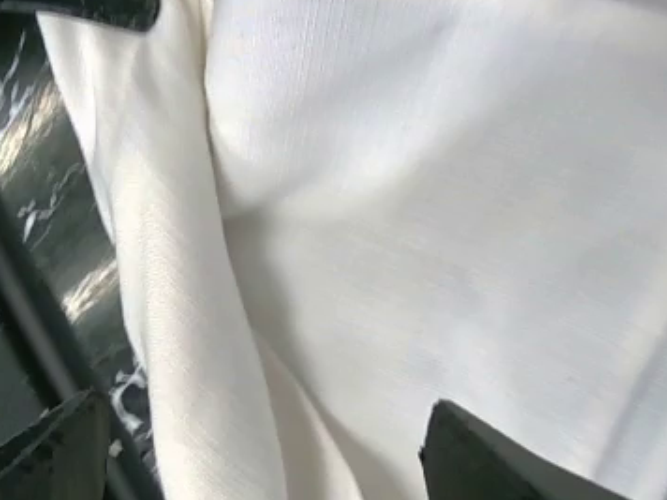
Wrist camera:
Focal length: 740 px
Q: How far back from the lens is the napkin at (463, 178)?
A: 208 millimeters
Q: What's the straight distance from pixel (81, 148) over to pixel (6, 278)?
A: 80 millimeters
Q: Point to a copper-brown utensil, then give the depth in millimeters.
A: I'd need a view that shows the copper-brown utensil, and this one doesn't.
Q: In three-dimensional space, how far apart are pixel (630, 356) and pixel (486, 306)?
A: 39 millimeters
